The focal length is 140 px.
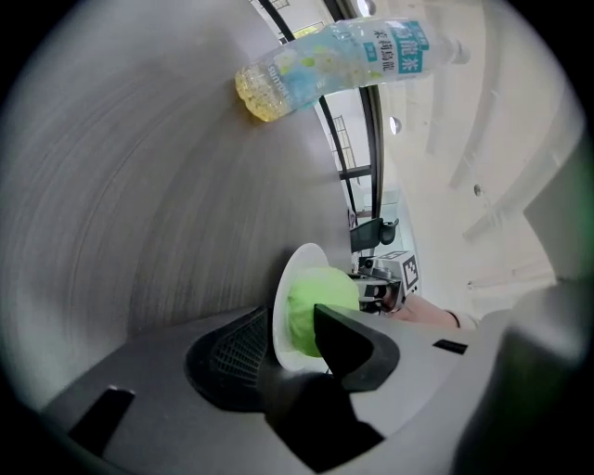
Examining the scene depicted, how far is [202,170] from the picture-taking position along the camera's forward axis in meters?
0.062

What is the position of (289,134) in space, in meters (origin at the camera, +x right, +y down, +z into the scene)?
(-0.009, -0.148, 0.173)

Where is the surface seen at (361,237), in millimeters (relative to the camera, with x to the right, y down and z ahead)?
(534, 0, 1071)

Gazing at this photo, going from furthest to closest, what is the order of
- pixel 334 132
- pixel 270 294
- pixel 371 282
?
pixel 334 132 → pixel 371 282 → pixel 270 294

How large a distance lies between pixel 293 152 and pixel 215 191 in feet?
0.499

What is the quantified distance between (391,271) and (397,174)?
4.776 m

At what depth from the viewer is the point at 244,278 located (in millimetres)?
83

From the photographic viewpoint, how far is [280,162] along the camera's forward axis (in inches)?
5.63

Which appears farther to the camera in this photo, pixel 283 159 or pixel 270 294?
pixel 283 159

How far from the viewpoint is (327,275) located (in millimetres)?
139

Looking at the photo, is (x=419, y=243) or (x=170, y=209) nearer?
(x=170, y=209)

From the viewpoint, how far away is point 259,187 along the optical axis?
0.347 ft

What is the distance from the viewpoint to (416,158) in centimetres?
292.3

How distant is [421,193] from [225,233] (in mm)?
4549

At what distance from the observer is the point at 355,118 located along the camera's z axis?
159.92 inches

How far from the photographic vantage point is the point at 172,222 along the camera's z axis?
0.155 feet
